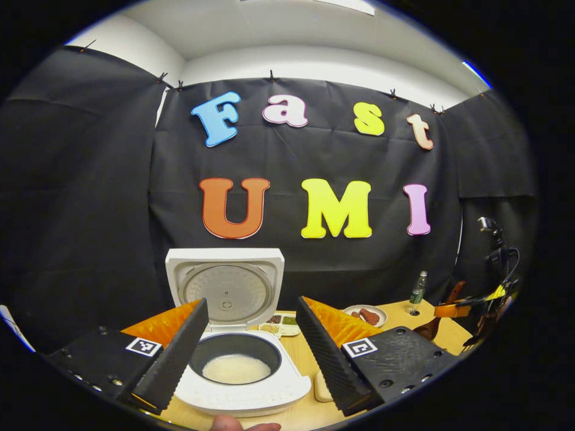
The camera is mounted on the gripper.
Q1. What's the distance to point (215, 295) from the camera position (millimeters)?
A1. 339 mm or so.

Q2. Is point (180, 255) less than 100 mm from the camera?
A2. no

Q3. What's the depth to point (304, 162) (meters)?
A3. Maybe 0.833 m.

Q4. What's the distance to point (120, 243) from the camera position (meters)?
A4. It's 0.535 m away.

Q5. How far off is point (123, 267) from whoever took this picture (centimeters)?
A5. It's 53.4 cm away.

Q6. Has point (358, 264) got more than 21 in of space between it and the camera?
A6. yes

